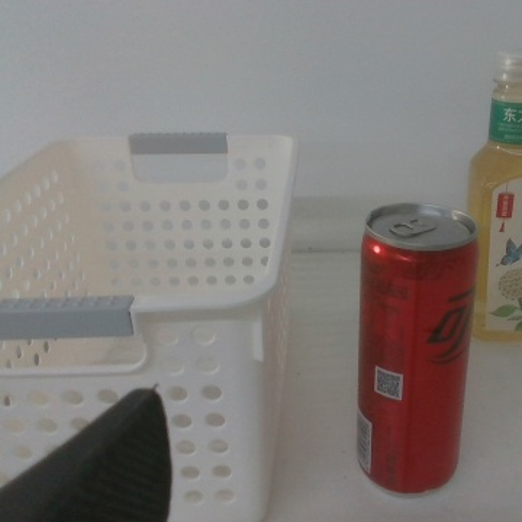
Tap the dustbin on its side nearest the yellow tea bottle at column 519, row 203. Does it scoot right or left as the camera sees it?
left
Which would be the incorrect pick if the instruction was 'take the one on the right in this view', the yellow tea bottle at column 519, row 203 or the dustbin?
the dustbin
